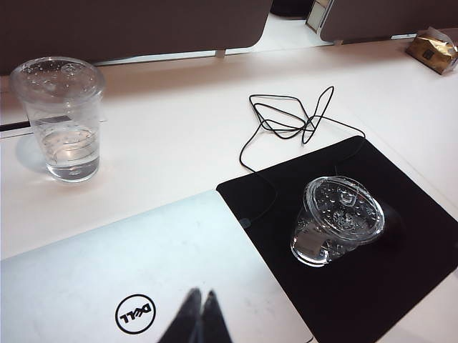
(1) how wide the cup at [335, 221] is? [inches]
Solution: It's about 4.4 inches across.
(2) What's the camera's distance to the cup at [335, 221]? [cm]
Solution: The cup at [335, 221] sits about 37.0 centimeters away.
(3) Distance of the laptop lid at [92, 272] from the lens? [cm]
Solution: Maybe 35.8 centimeters.
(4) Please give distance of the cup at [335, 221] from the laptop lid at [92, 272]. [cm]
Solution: About 27.6 centimeters, straight-line.
